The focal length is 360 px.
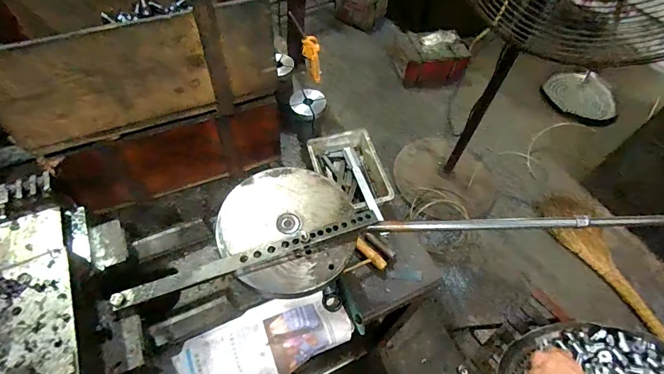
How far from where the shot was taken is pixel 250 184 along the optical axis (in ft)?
1.706

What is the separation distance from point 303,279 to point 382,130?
5.360 ft

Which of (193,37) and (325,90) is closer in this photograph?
(193,37)

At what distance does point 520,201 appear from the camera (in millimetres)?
1608

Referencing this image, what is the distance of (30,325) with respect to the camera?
345 mm

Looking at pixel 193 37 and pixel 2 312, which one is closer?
pixel 2 312

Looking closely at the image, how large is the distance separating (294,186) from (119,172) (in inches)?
11.69

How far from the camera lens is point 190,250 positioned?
0.500m

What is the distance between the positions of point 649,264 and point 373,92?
145.4 cm

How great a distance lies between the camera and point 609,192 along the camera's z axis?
1561mm

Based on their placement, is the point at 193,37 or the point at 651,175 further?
the point at 651,175

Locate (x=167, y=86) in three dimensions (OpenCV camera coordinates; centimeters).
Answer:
(-22.4, -13.6, 48.7)

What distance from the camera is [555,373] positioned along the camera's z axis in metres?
0.483

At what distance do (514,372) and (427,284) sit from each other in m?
0.196

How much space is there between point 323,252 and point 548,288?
127.1 centimetres

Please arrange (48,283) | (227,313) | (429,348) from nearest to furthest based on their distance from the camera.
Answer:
(48,283) < (227,313) < (429,348)

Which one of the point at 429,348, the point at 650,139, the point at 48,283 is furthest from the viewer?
the point at 650,139

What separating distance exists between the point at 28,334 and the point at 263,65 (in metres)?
0.418

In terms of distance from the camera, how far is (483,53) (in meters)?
2.113

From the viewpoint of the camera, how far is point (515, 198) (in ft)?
5.276

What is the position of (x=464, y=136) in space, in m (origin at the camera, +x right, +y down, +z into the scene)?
(0.520, -0.198, 1.396)

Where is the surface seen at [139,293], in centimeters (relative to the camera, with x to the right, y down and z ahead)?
(-22.3, 12.3, 41.4)

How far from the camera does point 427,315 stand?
4.194 feet
